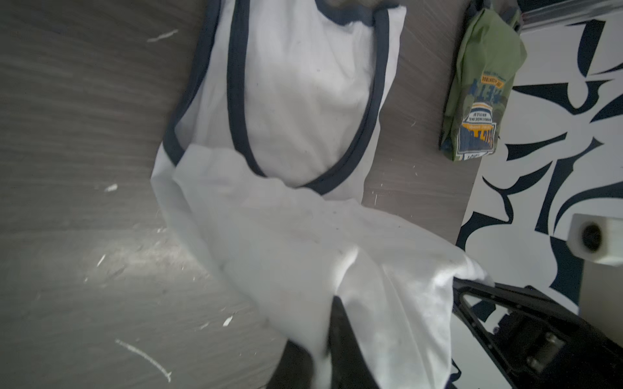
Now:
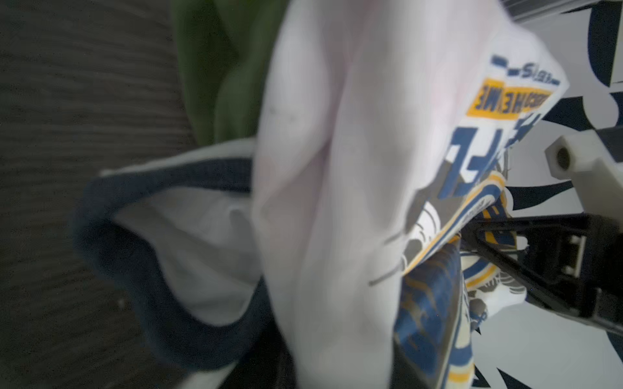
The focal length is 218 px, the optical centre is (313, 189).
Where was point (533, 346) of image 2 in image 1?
[507, 260]
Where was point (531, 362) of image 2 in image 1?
[504, 272]
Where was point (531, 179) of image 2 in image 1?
[527, 139]
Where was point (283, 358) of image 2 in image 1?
moved
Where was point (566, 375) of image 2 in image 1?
[526, 278]
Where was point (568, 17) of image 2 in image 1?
[570, 27]
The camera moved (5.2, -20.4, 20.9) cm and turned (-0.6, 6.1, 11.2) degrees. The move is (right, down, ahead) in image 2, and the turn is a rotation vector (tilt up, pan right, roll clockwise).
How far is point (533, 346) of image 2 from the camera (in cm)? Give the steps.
Match in image 1: (507, 260)
Lens distortion: small, but non-square pixels can throw off triangulation
Depth by eye ≈ 40.7 cm
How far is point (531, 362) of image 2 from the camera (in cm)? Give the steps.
Match in image 1: (504, 272)
Lens distortion: small, but non-square pixels can throw off triangulation
Depth by eye ≈ 40.8 cm
